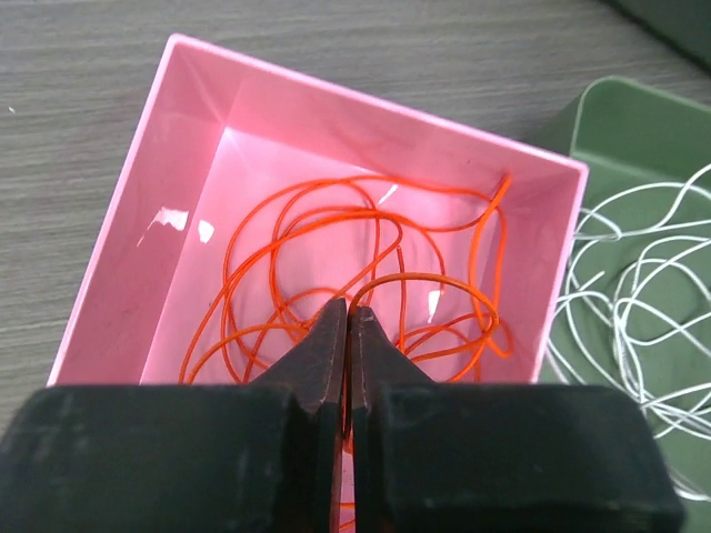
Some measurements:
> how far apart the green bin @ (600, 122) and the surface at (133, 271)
8.2 inches or so.
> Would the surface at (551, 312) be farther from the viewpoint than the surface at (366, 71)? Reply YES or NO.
NO
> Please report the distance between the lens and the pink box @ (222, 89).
Somewhere near 6.6 inches.
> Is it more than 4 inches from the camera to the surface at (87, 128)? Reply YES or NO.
YES
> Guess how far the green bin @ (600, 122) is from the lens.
Maybe 7.7 inches.
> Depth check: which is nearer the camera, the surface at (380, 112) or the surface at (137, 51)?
The surface at (380, 112) is in front.
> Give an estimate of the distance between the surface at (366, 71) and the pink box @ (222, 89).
Straight line: 3.4 inches.
